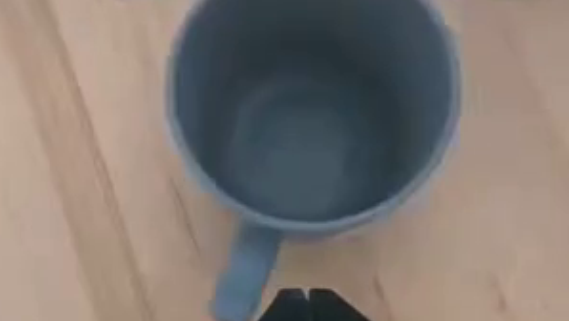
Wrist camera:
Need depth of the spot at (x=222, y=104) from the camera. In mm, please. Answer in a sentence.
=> Relative to the camera, the spot at (x=222, y=104) sits at a depth of 237 mm.
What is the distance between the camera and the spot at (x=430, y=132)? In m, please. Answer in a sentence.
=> The z-distance from the camera to the spot at (x=430, y=132) is 0.186 m.
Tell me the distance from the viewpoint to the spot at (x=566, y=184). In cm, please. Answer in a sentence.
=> From the viewpoint of this photo, the spot at (x=566, y=184) is 24.9 cm away.
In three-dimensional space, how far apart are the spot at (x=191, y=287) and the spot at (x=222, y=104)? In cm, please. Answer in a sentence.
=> The Euclidean distance from the spot at (x=191, y=287) to the spot at (x=222, y=104) measures 7.2 cm.
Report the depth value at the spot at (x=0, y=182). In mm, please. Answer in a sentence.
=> From the viewpoint of this photo, the spot at (x=0, y=182) is 251 mm away.
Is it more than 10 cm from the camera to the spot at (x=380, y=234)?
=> Yes.
